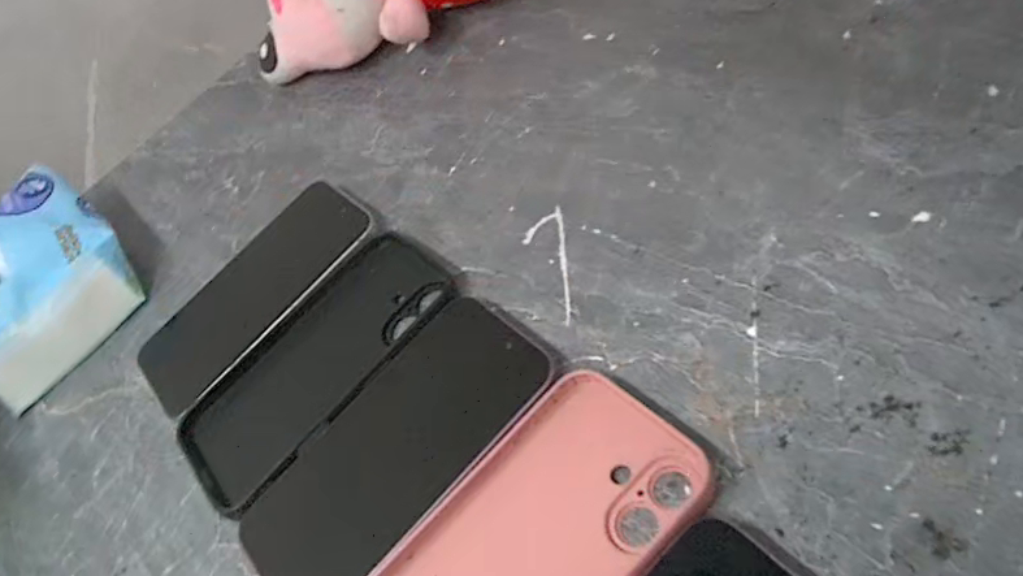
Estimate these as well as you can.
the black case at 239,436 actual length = 0.151 m
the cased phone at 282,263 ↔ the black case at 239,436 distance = 0.102 m
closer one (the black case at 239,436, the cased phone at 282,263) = the black case
